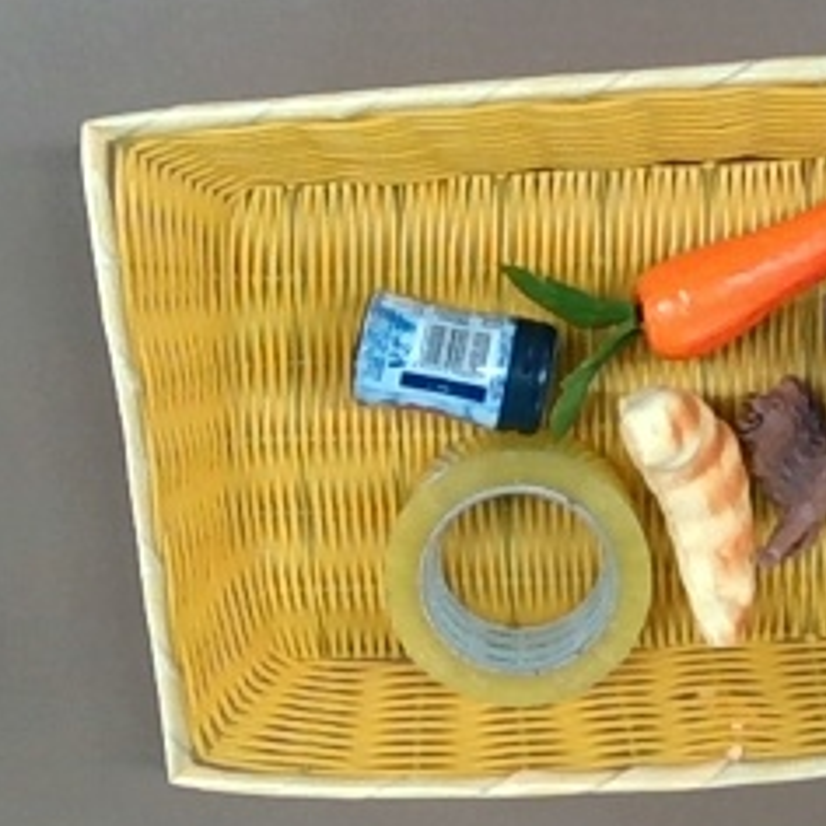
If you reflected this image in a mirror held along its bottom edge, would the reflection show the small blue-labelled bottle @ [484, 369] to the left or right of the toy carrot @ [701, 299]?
Left
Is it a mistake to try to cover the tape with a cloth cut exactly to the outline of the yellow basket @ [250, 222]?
No
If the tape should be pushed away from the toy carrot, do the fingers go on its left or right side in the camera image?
Right
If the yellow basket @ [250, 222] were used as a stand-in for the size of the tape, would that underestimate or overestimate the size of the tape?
Overestimate
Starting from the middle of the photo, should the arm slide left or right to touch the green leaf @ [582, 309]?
Right
